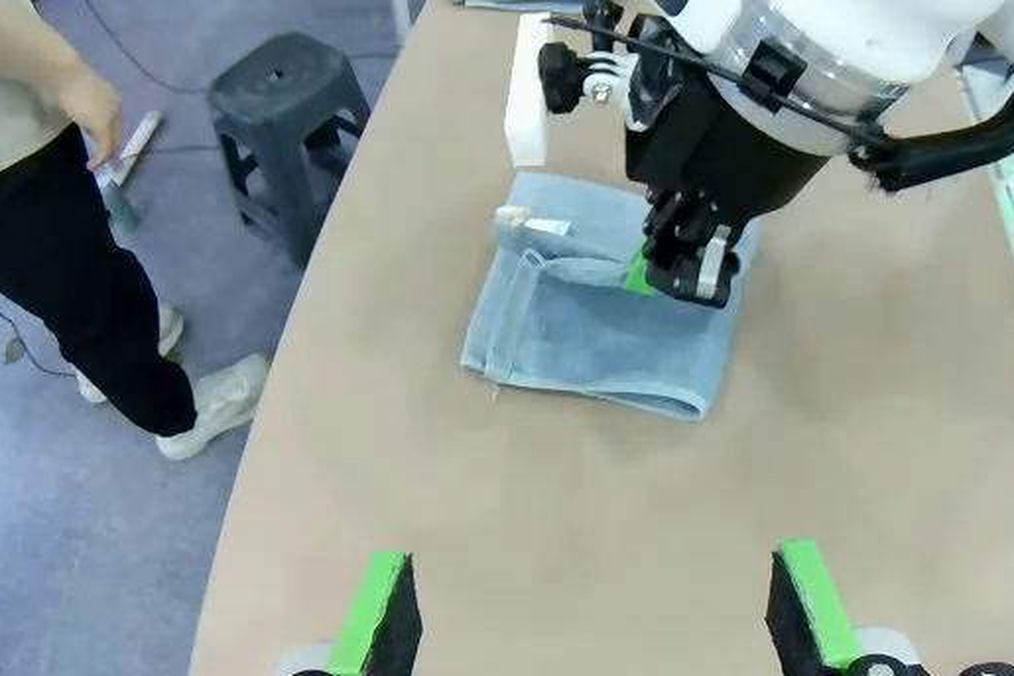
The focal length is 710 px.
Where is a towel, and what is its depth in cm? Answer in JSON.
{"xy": [558, 322], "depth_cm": 50.0}
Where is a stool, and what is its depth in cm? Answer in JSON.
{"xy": [282, 101], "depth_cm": 124.3}
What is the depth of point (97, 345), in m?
0.953
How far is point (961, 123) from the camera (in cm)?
64.7
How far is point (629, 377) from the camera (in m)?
0.479
